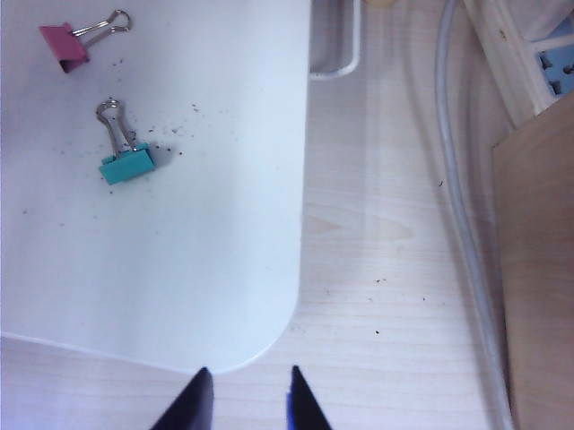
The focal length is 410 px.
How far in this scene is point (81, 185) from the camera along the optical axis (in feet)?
0.733

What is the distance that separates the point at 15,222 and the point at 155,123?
0.297 feet

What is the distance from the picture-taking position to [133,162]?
215mm

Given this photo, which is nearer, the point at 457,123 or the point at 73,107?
the point at 73,107

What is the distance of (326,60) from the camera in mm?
312

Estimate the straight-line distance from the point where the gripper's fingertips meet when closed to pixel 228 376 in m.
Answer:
0.182

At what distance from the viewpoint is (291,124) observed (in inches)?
9.30

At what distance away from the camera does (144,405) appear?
25.6 centimetres

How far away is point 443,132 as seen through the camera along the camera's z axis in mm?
305

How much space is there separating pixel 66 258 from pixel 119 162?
0.058m

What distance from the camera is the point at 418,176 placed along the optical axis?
0.298m

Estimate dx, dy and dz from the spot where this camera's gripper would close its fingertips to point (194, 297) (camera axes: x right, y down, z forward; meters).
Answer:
(-0.043, 0.007, 0.119)

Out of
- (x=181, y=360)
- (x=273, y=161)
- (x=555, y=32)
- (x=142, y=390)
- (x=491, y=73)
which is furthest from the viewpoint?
(x=491, y=73)

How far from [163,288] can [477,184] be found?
22.8cm

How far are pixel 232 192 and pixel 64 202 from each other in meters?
0.090

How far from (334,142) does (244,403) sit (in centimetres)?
18.7

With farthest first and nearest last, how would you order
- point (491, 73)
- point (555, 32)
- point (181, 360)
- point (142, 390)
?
point (491, 73) → point (555, 32) → point (142, 390) → point (181, 360)

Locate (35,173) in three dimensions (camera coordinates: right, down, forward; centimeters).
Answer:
(-14.0, -2.2, 22.4)

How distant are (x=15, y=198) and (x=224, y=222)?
113 mm

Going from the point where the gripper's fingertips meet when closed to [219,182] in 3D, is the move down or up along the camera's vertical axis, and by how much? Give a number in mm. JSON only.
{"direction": "up", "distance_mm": 55}

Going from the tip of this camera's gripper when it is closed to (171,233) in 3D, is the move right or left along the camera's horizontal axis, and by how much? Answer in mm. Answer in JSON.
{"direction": "left", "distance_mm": 56}

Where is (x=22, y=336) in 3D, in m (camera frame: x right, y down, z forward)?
(-0.136, 0.062, 0.207)

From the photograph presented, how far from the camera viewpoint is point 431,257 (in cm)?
28.6

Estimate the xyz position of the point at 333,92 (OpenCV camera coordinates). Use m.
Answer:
(0.031, -0.091, 0.307)

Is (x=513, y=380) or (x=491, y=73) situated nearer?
(x=513, y=380)

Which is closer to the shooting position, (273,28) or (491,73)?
(273,28)

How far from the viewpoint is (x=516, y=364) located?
0.265 meters
